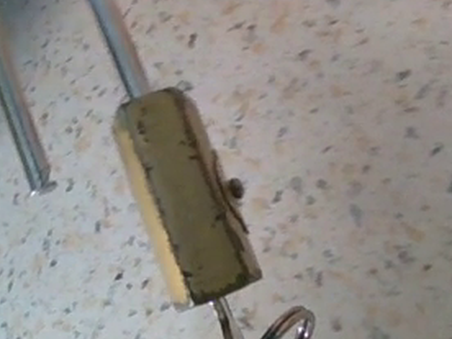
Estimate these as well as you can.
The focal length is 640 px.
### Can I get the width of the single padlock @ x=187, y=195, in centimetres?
approximately 1.1 cm

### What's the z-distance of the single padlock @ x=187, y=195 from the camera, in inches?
approximately 3.1 in

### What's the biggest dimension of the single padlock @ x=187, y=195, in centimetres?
approximately 2.6 cm

